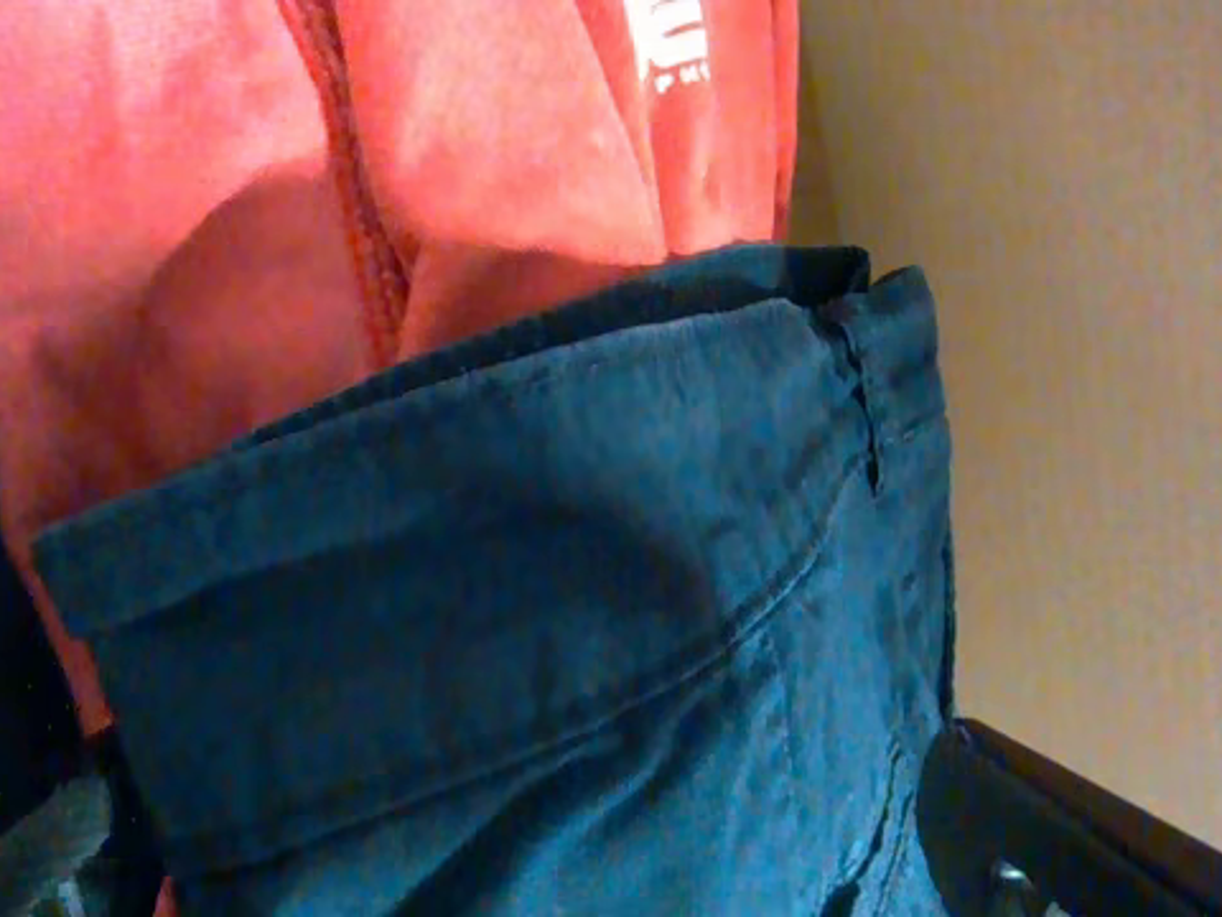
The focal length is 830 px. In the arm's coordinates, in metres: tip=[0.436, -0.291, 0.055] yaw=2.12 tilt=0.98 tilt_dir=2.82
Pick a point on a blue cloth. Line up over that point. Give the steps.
Blue cloth: pixel (520, 627)
Spot straight below the gripper: (548, 759)
Gap right in the image: about -0.006 m
Gap up in the image: about 0.015 m
Image right, in the arm's axes = (cos(yaw), sin(yaw)) = (cos(2.12), sin(2.12)) = (-0.522, 0.853)
Image up, in the arm's axes = (-sin(yaw), cos(yaw)) = (-0.853, -0.522)
Move = gap right * image right + gap up * image up = -0.006 * (-0.522, 0.853) + 0.015 * (-0.853, -0.522) = (-0.010, -0.013) m
Target = tip + move = (0.436, -0.291) + (-0.010, -0.013) = (0.426, -0.304) m
Length of the move = sqrt((-0.010)^2 + (-0.013)^2) = 0.016 m
Lined up before moving (within 0.02 m)? 0.016 < 0.02, so yes
